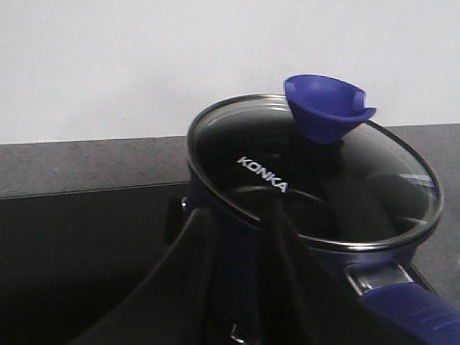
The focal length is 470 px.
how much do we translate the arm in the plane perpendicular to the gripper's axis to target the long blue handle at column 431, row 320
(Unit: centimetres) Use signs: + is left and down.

(-8.7, +9.1)

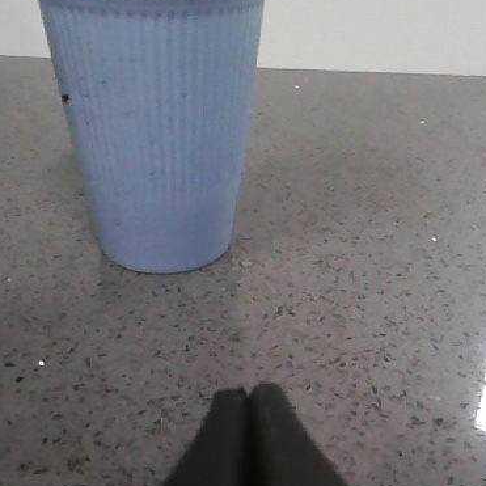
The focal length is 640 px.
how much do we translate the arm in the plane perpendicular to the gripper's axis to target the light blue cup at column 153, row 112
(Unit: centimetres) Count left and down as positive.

(+3.2, -4.2)

